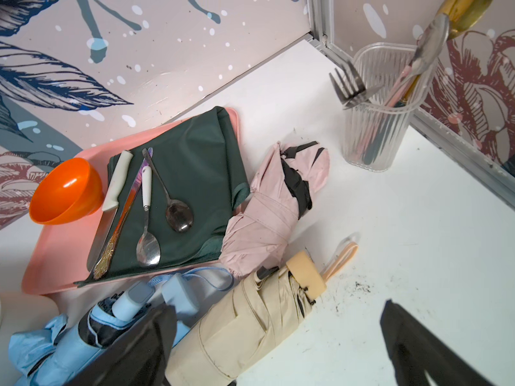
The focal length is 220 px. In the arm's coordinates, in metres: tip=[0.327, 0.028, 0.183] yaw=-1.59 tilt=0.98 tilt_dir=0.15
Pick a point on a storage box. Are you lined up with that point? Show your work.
Storage box: at (22, 311)
Going straight down, the gripper lands at: (313, 316)
Error right in the picture ≈ -0.360 m
Error up in the picture ≈ 0.001 m
Picture right, in the arm's axes = (cos(yaw), sin(yaw)) = (cos(-1.59), sin(-1.59)) = (-0.019, -1.000)
Picture up, in the arm's axes = (-sin(yaw), cos(yaw)) = (1.000, -0.019)
Move = error right · picture right + error up · picture up = -0.360 · (-0.019, -1.000) + 0.001 · (1.000, -0.019) = (0.008, 0.360) m
New position = tip + move = (0.327, 0.028) + (0.008, 0.360) = (0.335, 0.388) m
Length of the move = √(0.008² + 0.360²) = 0.360 m
Lined up (within 0.02 m)? 0.360 ≥ 0.02, so no
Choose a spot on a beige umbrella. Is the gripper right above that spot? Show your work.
Beige umbrella: at (240, 327)
Going straight down, the gripper lands at: (313, 316)
Error right in the picture ≈ -0.063 m
Error up in the picture ≈ -0.009 m
Picture right, in the arm's axes = (cos(yaw), sin(yaw)) = (cos(-1.59), sin(-1.59)) = (-0.019, -1.000)
Picture up, in the arm's axes = (-sin(yaw), cos(yaw)) = (1.000, -0.019)
Move = error right · picture right + error up · picture up = -0.063 · (-0.019, -1.000) + (-0.009) · (1.000, -0.019) = (-0.008, 0.063) m
New position = tip + move = (0.327, 0.028) + (-0.008, 0.063) = (0.319, 0.091) m
Length of the move = √((-0.008)² + 0.063²) = 0.064 m
Lined up (within 0.02 m)? 0.064 ≥ 0.02, so no
